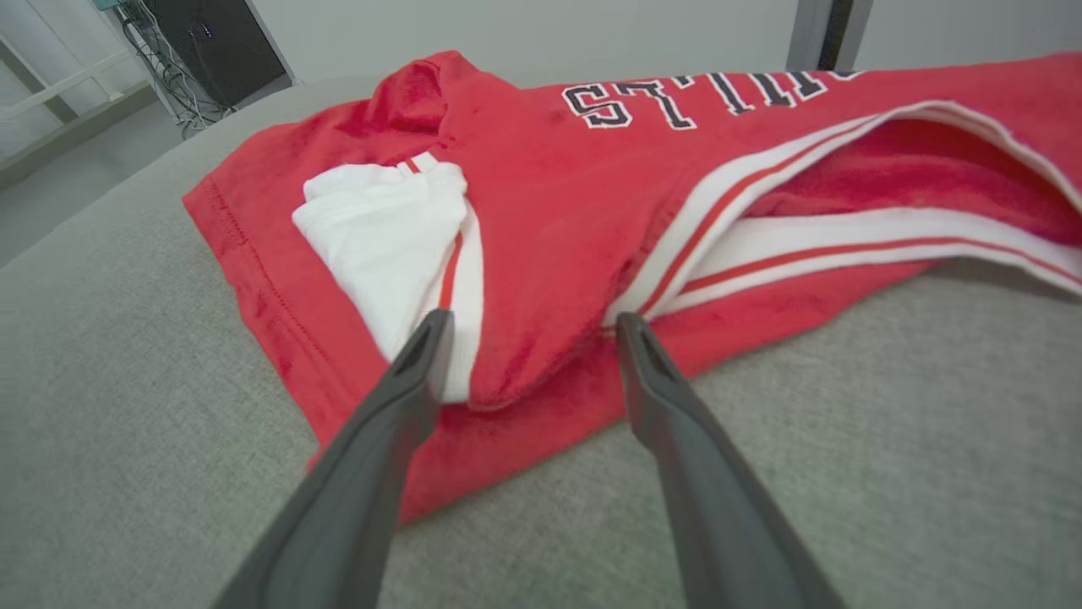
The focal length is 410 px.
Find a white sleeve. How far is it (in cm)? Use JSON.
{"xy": [380, 228], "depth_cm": 16.6}
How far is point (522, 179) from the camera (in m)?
0.181
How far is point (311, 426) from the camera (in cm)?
12.9
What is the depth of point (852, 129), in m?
0.135
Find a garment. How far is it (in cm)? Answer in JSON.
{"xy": [592, 186], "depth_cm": 16.2}
